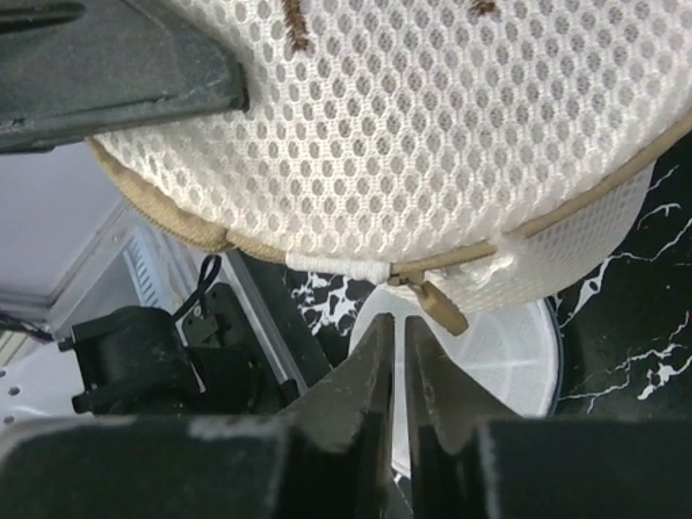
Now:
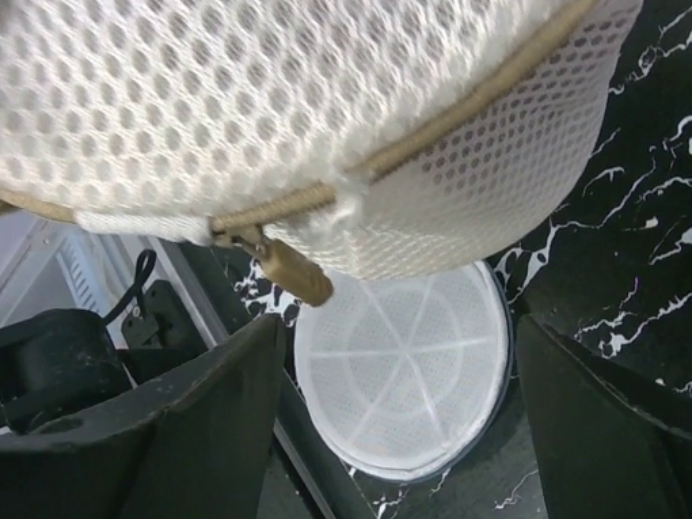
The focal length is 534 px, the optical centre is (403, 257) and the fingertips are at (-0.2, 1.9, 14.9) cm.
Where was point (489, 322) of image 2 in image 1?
[540, 346]
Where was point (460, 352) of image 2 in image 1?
[509, 371]
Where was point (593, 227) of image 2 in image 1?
[646, 260]
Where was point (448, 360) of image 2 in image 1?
[497, 378]
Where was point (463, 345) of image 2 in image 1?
[512, 365]
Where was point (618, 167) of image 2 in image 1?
[674, 203]
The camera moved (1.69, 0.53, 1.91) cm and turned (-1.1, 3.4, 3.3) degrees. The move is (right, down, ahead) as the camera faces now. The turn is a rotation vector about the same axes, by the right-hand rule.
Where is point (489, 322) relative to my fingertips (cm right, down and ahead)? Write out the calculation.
Same point in image 1: (540, 346)
Lens distortion: small
Corrected for the turn = (540, 346) rotated by (1.1, -3.4, -3.3) degrees = (511, 327)
Disparity in x = 511 − 489 = 22 px
Pixels from centre = 511 − 403 = 108 px
Depth = (focal length × move right − pixels from centre × move ahead) / disparity = (534 × 1.69 − 108 × 1.91) / 22 = (902.46 − 206.28) / 22 = 696.18 / 22 = 31.6 cm
Right of the camera = (x − centre x) × depth / focal length = (489 − 403) × 31.6 / 534 = 5.1 cm
Down from the camera = (y − centre y) × depth / focal length = (322 − 257) × 31.6 / 534 = 3.8 cm
Offset = (right, down, depth) − fingertips = (5.1, 3.8, 31.6) − (-0.2, 1.9, 14.9) = (5.3, 1.9, 16.7) cm
Would closing now pinch that exact spot? no
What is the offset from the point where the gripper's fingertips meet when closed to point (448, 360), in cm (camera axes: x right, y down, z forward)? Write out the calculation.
Same point in image 1: (497, 378)
Lens distortion: small
Corrected for the turn = (497, 378) rotated by (1.1, -3.4, -3.3) degrees = (471, 362)
Disparity in x = 471 − 448 = 23 px
Pixels from centre = 471 − 403 = 68 px
Depth = (focal length × move right − pixels from centre × move ahead) / disparity = (534 × 1.69 − 68 × 1.91) / 23 = (902.46 − 129.88) / 23 = 772.58 / 23 = 33.6 cm
Right of the camera = (x − centre x) × depth / focal length = (448 − 403) × 33.6 / 534 = 2.8 cm
Down from the camera = (y − centre y) × depth / focal length = (360 − 257) × 33.6 / 534 = 6.5 cm
Offset = (right, down, depth) − fingertips = (2.8, 6.5, 33.6) − (-0.2, 1.9, 14.9) = (3.0, 4.6, 18.7) cm
Would closing now pinch that exact spot? no
